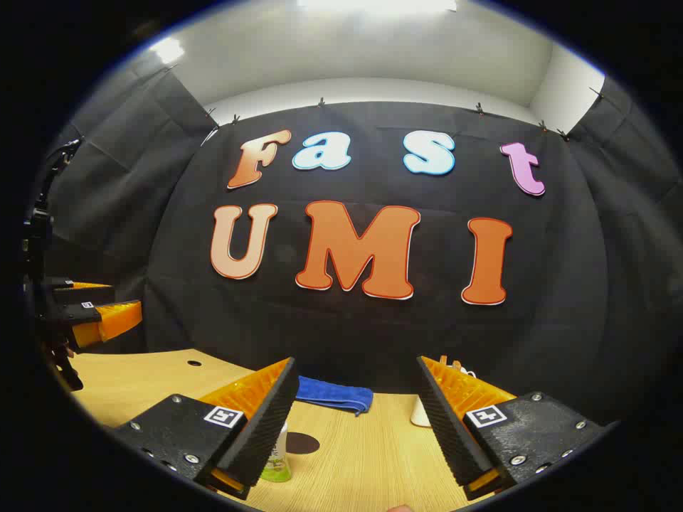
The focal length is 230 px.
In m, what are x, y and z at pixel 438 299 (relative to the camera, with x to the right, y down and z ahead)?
(0.280, 0.143, 0.605)

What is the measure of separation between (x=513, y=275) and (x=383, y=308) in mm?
432

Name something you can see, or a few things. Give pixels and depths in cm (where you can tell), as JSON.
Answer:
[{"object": "blue folded cloth", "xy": [334, 395], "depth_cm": 54.7}, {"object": "dark round coaster", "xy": [302, 442]}]

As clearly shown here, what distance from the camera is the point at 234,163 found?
94.5cm

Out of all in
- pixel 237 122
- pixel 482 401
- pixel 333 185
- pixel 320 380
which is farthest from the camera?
pixel 237 122

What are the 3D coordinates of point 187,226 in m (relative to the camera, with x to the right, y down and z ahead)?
(-0.725, -0.161, 0.885)

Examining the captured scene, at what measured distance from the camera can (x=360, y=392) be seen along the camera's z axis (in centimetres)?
57.2

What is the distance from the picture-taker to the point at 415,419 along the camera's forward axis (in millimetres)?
397

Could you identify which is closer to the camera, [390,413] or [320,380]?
[390,413]

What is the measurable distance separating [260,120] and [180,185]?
2.013 feet

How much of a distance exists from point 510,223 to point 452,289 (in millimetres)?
334

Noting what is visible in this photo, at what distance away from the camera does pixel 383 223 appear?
0.69 metres

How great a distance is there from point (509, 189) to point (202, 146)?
1.63 m

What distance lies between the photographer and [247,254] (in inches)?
30.58

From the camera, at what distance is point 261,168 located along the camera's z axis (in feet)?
2.93

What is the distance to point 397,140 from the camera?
791mm

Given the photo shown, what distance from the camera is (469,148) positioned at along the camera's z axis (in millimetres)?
717
